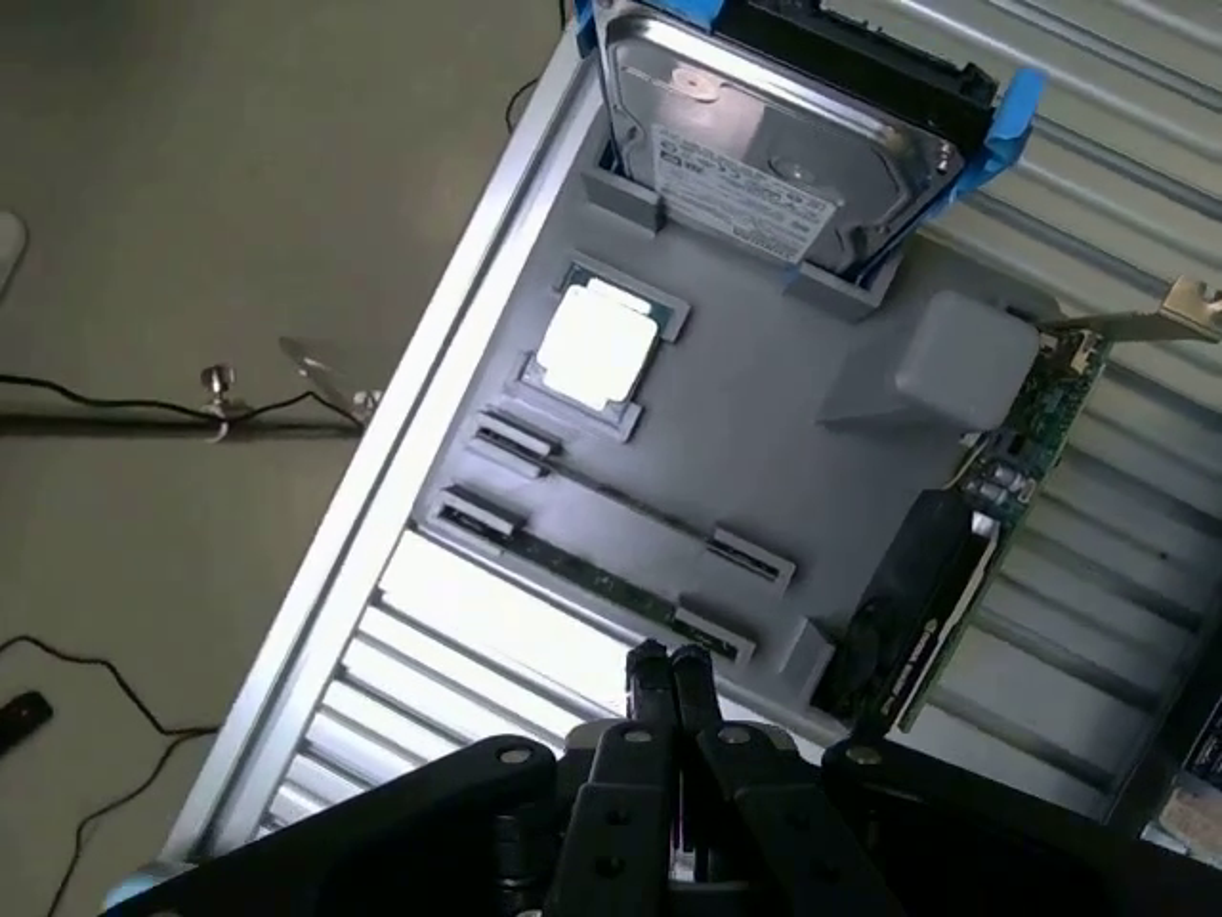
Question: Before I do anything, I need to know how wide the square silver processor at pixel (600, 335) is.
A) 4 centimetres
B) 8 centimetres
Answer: A)

